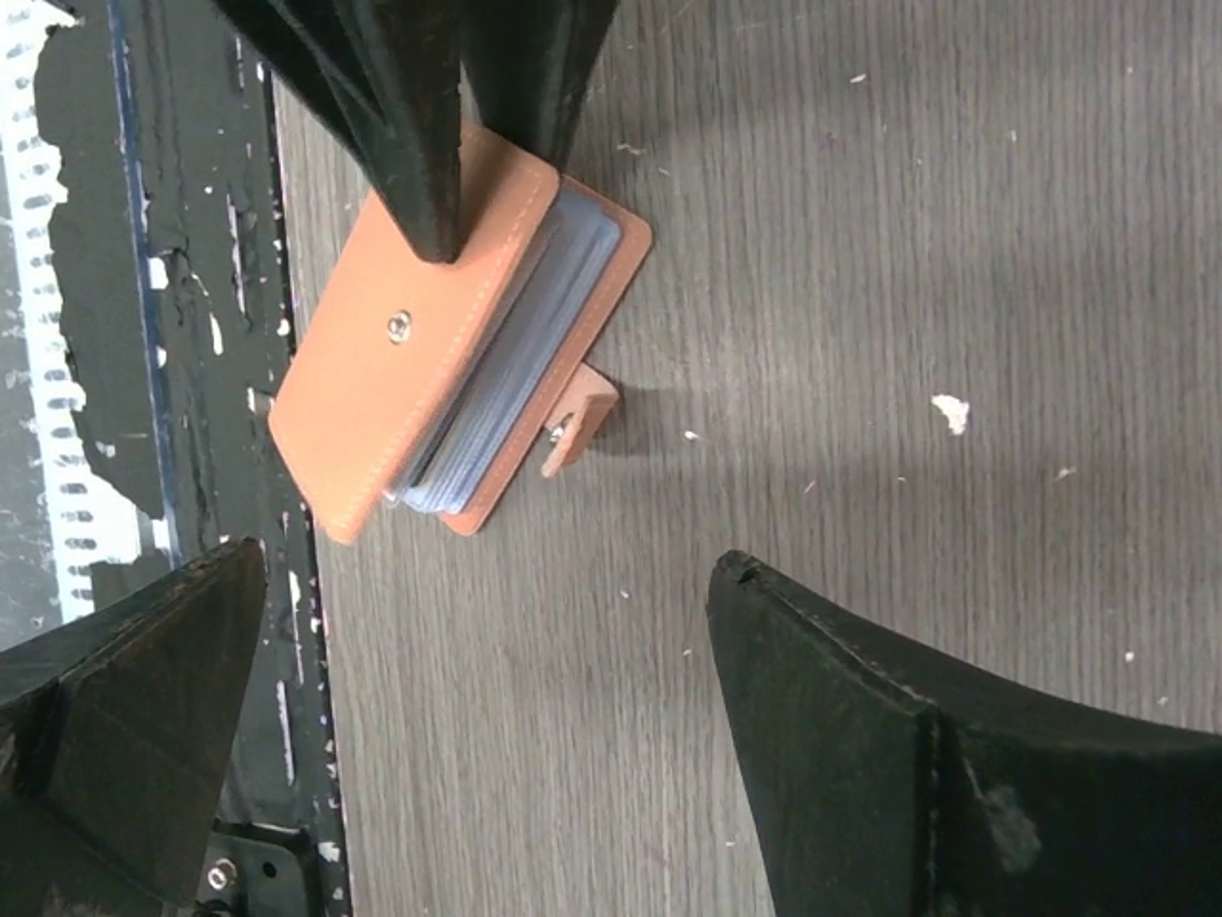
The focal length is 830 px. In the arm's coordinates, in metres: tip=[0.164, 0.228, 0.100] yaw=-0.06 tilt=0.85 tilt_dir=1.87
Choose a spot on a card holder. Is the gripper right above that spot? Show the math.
Card holder: at (415, 316)
Going straight down, the gripper lands at: (610, 503)
Offset right in the picture ≈ -0.037 m
Offset up in the picture ≈ 0.050 m
Picture right, in the arm's axes = (cos(yaw), sin(yaw)) = (cos(-0.06), sin(-0.06)) = (0.998, -0.060)
Picture up, in the arm's axes = (-sin(yaw), cos(yaw)) = (0.060, 0.998)
Move = offset right × picture right + offset up × picture up = -0.037 × (0.998, -0.060) + 0.050 × (0.060, 0.998) = (-0.034, 0.052) m
Target = tip + move = (0.164, 0.228) + (-0.034, 0.052) = (0.130, 0.280) m
Distance to move = √((-0.034)² + 0.052²) = 0.062 m
Lined up (within 0.02 m)? 0.062 ≥ 0.02, so no
